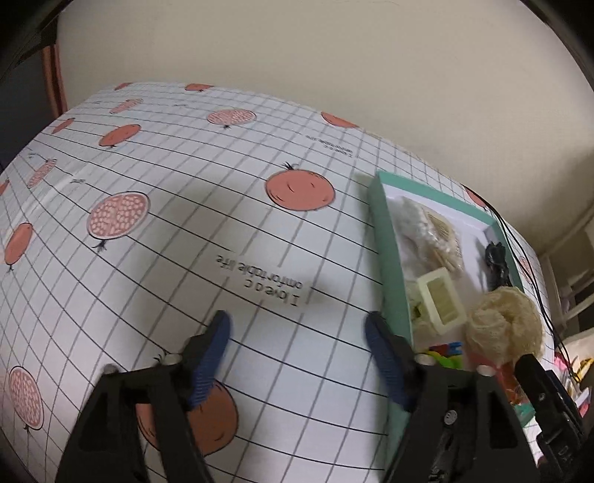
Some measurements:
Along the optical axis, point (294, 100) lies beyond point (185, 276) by 8 inches.
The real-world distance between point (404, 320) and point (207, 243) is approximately 6 inches.
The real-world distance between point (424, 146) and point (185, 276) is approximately 17 inches.
